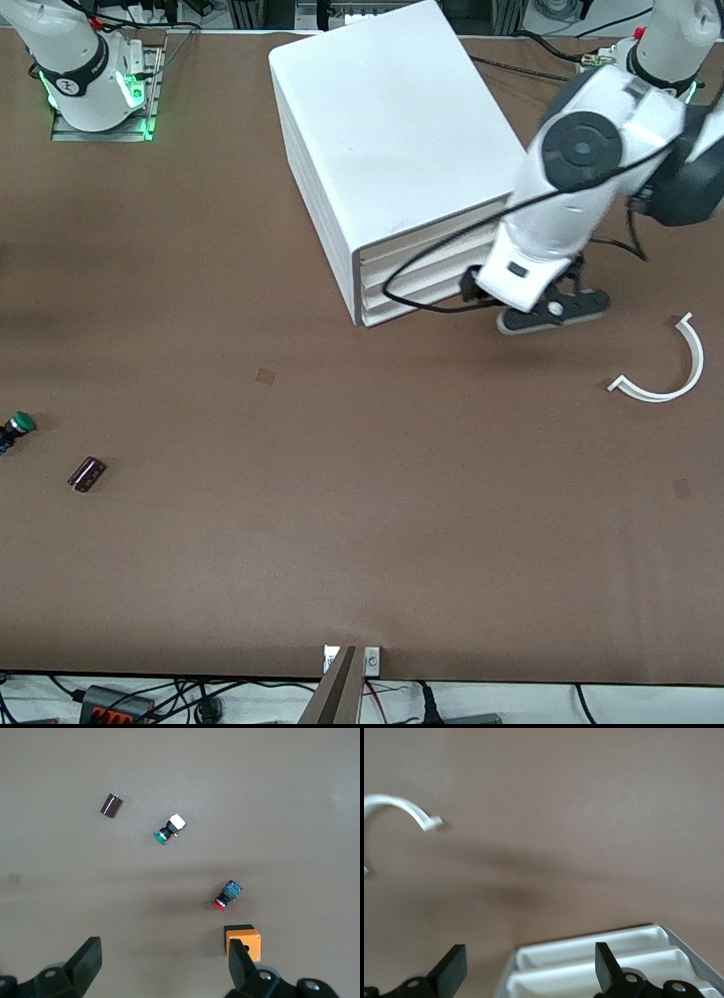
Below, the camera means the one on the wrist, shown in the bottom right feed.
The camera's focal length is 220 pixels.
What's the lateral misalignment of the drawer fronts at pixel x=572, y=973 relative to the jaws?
My estimate is 49 millimetres to the right.
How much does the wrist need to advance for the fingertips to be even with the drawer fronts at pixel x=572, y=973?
147 millimetres along the approach axis.
